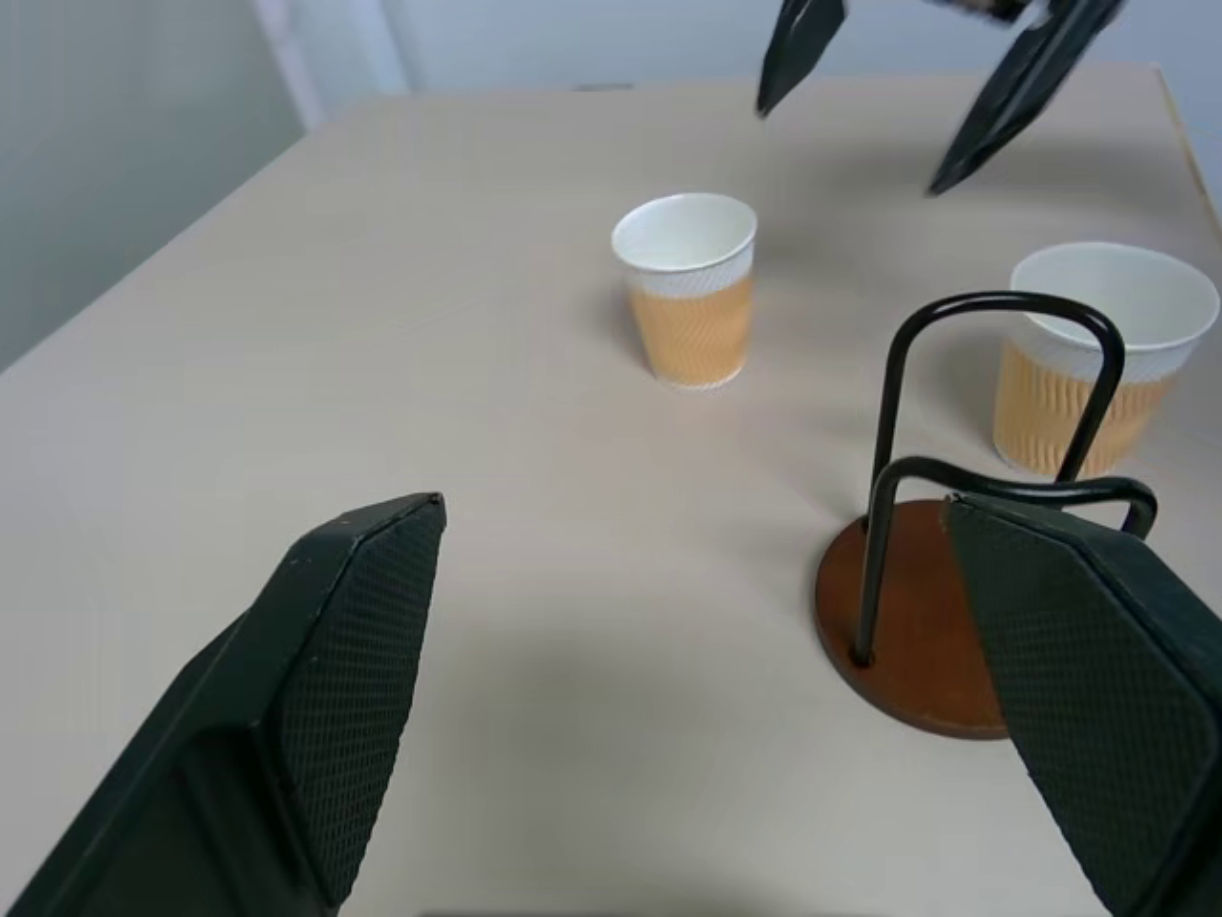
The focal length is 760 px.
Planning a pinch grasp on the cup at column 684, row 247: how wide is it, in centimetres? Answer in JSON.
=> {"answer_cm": 6.2}
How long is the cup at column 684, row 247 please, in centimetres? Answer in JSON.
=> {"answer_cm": 10.0}
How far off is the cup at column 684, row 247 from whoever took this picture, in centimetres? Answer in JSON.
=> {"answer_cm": 39.6}
